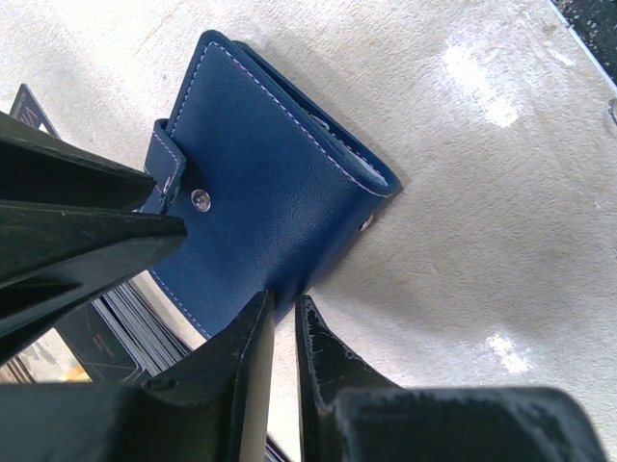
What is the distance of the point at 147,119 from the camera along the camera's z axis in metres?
0.175

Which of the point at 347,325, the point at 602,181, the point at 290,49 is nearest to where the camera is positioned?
the point at 602,181

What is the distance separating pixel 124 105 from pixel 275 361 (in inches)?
5.14

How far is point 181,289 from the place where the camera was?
0.561 feet

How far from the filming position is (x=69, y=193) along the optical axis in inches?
4.90

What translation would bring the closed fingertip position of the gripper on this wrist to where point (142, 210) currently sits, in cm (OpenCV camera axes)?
(-5.8, -3.4, 1.7)

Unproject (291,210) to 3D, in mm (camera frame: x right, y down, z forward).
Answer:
(-5, -7, 132)

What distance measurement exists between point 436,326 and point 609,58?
0.090 m

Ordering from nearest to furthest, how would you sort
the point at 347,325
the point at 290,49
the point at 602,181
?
the point at 602,181 < the point at 290,49 < the point at 347,325

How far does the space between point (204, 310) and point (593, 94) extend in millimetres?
145

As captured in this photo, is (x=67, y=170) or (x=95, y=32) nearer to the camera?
(x=67, y=170)

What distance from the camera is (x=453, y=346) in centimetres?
13.6

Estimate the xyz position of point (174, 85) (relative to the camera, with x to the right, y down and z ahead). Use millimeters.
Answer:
(-53, -57, 161)

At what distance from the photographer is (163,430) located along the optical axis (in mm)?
40

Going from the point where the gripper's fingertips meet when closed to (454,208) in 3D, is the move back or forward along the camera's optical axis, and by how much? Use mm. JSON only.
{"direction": "back", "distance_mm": 26}

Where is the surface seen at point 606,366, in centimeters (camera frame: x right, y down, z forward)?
(8.3, 3.8, 11.4)

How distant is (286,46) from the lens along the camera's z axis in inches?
5.21

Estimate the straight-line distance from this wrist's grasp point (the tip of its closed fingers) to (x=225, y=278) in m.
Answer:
0.026

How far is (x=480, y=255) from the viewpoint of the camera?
122 mm

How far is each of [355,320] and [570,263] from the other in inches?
2.85

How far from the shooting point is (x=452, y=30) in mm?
107

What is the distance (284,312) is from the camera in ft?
0.499

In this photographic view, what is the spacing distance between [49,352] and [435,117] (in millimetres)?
330

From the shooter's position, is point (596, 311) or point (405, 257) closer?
point (596, 311)

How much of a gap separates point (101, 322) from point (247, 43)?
150 millimetres

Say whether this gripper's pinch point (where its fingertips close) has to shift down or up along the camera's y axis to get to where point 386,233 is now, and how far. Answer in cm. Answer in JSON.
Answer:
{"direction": "up", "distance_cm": 2.5}

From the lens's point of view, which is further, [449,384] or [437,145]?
[449,384]
